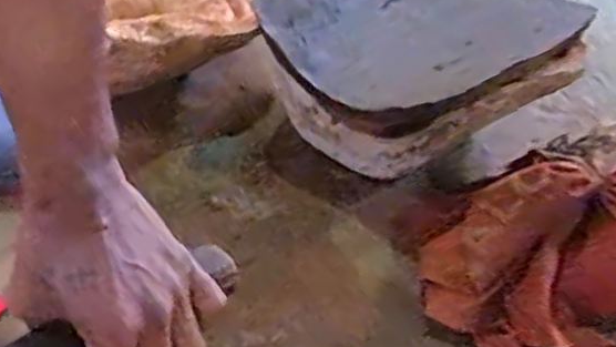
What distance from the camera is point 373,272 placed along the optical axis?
62.6 cm

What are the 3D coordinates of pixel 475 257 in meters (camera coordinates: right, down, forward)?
(0.126, 0.066, 0.611)

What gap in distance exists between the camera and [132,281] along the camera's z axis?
15.38 inches

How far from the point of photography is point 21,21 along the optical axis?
1.098 feet

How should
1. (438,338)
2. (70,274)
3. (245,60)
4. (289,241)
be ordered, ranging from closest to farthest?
(70,274)
(438,338)
(289,241)
(245,60)

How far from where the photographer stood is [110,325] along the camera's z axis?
0.39 m

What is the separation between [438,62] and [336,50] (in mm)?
87

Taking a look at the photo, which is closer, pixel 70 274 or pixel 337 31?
pixel 70 274

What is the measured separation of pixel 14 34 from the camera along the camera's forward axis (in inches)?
13.31

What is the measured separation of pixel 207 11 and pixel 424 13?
0.651 feet

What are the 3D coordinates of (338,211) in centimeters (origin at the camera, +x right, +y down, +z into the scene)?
(2.5, 3.3, 67.2)

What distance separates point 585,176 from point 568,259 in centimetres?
6.3

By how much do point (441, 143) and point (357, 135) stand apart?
0.07m

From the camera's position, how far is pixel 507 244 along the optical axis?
2.001 feet

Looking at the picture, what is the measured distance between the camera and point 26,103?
0.36 metres

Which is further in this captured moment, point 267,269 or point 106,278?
point 267,269

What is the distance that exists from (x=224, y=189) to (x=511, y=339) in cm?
26.5

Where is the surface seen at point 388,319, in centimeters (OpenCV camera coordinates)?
(6.0, 11.3, 59.6)

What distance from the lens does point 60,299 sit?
1.263 ft

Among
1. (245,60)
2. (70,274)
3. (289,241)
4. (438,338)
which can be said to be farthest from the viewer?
(245,60)

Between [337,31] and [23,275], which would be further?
[337,31]

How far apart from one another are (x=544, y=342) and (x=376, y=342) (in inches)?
4.61

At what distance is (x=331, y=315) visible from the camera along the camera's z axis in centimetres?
59.7
